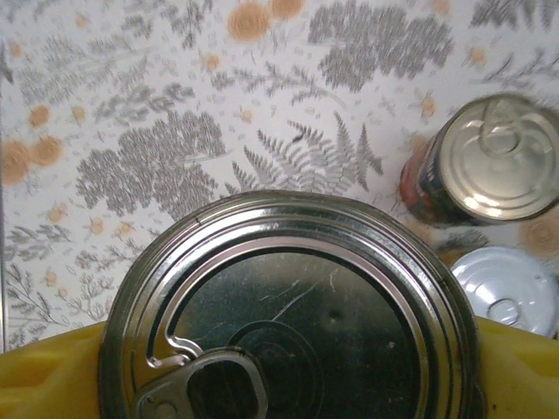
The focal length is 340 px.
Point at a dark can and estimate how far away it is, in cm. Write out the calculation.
Pixel: (489, 161)
Edges: (479, 99), (479, 224)
Size in pixels = 224 − 99 = 125 px
True size ≈ 7.3 cm
Distance from the camera = focal length × true size ÷ size in pixels = 340 × 7.3 ÷ 125 = 19.9 cm
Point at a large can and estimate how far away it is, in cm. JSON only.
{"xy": [288, 297], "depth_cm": 7.1}
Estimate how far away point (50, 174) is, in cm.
34.2
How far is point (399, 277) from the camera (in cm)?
7.2
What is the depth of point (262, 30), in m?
0.327
